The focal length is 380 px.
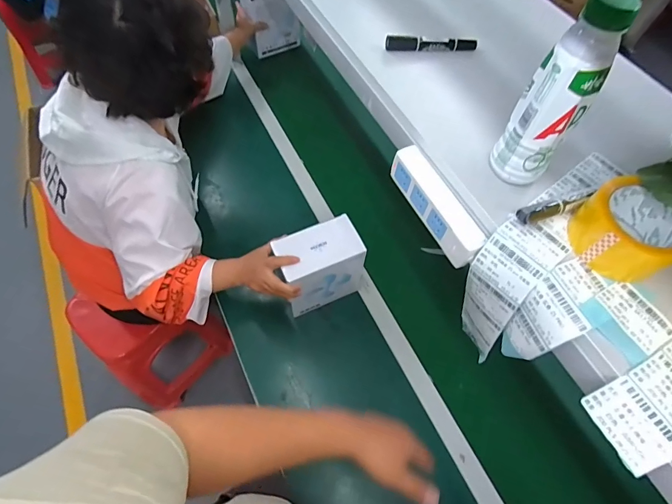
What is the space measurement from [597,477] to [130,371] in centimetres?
119.3

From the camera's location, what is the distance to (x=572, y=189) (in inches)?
18.57

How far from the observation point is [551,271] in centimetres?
41.2

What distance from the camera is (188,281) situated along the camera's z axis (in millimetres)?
761

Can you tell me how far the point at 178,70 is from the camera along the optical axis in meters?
0.65

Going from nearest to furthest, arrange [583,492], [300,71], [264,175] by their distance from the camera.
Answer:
[583,492] < [264,175] < [300,71]

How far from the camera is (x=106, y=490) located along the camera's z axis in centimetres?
21.6

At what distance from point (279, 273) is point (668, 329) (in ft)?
1.81

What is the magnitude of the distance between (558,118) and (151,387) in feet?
4.43

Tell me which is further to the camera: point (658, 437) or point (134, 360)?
point (134, 360)

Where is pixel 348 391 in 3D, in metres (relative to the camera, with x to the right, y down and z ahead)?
(0.029, 0.320, 0.880)

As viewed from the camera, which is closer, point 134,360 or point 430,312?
point 430,312

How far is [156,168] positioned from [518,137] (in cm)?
61.2

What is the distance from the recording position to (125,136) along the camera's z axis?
0.70 meters

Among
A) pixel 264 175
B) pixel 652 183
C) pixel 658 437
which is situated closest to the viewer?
pixel 658 437

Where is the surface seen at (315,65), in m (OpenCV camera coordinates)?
(-0.071, -0.646, 1.326)

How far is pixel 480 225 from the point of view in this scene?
1.519 ft

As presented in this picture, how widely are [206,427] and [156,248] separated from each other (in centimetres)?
44.5

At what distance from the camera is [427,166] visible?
0.51 metres

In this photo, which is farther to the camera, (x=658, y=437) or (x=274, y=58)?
(x=274, y=58)

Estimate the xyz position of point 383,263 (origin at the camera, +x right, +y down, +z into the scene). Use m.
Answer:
(0.113, 0.028, 0.915)

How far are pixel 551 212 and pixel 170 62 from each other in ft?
2.01

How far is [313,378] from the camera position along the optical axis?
2.901ft
